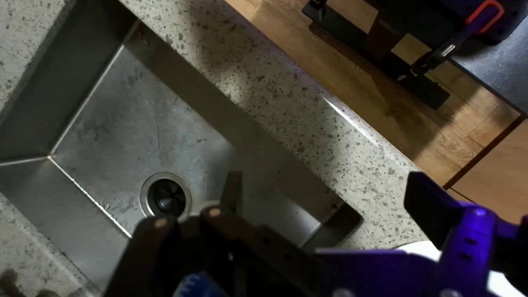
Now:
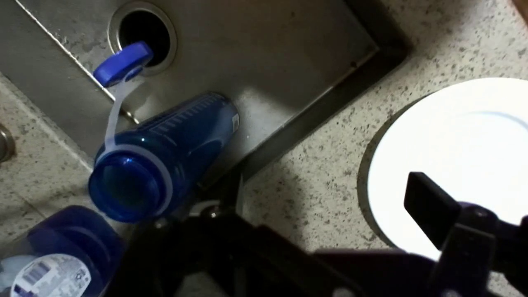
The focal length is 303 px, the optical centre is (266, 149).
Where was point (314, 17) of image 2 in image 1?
[295, 172]
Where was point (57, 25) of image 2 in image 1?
[102, 196]
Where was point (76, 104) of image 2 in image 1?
[113, 262]
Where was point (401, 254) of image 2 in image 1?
on the gripper
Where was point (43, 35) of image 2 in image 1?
[91, 205]
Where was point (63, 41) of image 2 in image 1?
[106, 207]
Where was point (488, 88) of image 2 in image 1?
[428, 246]
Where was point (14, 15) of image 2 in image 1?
[72, 195]
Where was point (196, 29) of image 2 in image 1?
[205, 189]
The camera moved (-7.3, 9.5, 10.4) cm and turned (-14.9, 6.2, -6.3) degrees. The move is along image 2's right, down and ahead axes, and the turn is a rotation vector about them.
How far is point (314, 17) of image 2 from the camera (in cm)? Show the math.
Match in image 1: (295, 172)
Lens distortion: small
With the camera's turn undone = (295, 172) rotated by (14.9, -6.2, 6.3) degrees = (264, 94)
Parallax in y = 94 - 17 = 77 px
Pixels from centre = 94 - 149 = -55 px
Depth = (focal length · move down - pixels from centre · move ahead) / parallax = (303 · 9.5 - (-55) · 10.4) / 77 = (2878.5 - (-572)) / 77 = 3450.5 / 77 = 44.8 cm
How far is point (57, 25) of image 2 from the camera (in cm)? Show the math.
Match in image 1: (102, 196)
Lens distortion: small
With the camera's turn undone = (102, 196) rotated by (14.9, -6.2, 6.3) degrees = (56, 96)
Parallax in y = 96 - 25 = 71 px
Pixels from centre = 96 - 149 = -53 px
Depth = (focal length · move down - pixels from centre · move ahead) / parallax = (303 · 9.5 - (-53) · 10.4) / 71 = (2878.5 - (-551.2)) / 71 = 3429.7 / 71 = 48.3 cm
